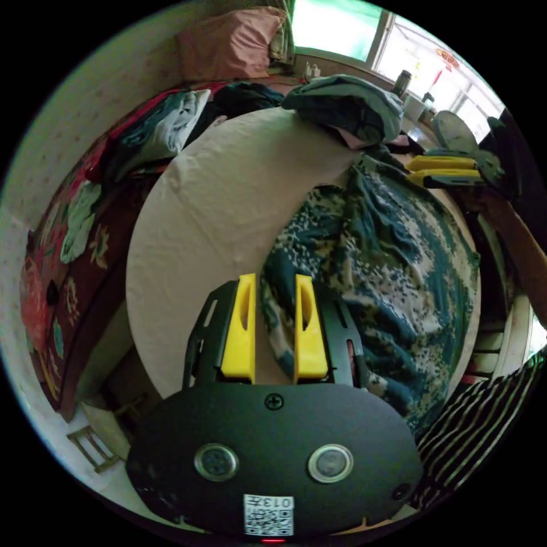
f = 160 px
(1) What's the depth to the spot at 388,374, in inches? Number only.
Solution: 8.4
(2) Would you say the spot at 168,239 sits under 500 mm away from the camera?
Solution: Yes
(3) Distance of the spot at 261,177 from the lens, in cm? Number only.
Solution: 29.4
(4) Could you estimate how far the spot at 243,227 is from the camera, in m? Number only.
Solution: 0.267
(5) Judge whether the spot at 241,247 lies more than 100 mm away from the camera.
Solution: Yes
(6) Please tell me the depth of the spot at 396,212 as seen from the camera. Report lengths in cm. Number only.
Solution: 28.6
